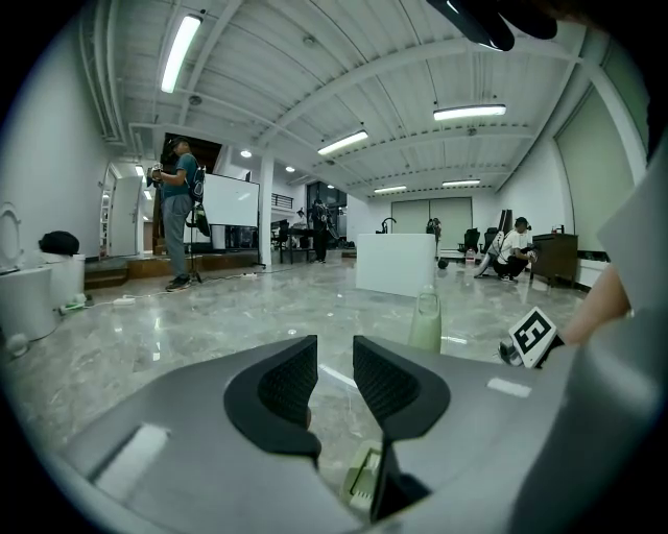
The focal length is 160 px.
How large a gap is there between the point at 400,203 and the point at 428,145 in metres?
3.335

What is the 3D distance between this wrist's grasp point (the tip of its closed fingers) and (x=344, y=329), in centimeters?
75.1

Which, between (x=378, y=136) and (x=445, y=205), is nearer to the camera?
(x=378, y=136)

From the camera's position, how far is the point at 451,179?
13.771 feet

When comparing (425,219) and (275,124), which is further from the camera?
(425,219)

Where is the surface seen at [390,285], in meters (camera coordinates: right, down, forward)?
(0.502, 0.219, 1.403)

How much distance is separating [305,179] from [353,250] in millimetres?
4757

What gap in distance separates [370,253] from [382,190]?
4695 mm

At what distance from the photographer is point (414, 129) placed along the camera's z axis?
240.8cm

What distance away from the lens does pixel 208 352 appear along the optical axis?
0.503 metres

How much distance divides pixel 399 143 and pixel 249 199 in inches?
129.51

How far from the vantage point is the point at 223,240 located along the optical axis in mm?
2836

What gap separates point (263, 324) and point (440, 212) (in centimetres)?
696.2

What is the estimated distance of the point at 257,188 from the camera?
2.712 metres

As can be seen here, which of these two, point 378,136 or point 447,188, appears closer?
point 378,136

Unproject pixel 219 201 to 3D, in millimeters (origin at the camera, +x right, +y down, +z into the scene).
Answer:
(-1986, -1020, 2218)

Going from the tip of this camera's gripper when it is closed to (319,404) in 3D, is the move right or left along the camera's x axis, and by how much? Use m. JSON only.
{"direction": "left", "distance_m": 0.055}

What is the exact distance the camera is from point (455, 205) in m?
5.144

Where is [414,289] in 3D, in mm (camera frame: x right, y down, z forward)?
(681, 243, 1277)

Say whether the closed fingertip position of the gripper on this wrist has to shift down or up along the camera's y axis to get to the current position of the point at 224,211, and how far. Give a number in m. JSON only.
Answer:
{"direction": "up", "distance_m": 0.926}

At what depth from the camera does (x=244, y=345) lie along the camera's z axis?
598 millimetres

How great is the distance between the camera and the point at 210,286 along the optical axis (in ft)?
4.777

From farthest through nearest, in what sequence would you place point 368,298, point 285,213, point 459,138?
point 285,213, point 459,138, point 368,298

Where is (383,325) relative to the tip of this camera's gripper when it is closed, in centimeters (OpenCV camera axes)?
(25.5, 30.7, 71.4)

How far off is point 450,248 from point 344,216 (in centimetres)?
501.5

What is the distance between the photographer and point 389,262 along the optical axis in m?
1.397

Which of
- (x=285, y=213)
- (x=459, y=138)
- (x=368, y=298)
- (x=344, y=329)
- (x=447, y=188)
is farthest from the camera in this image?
(x=285, y=213)
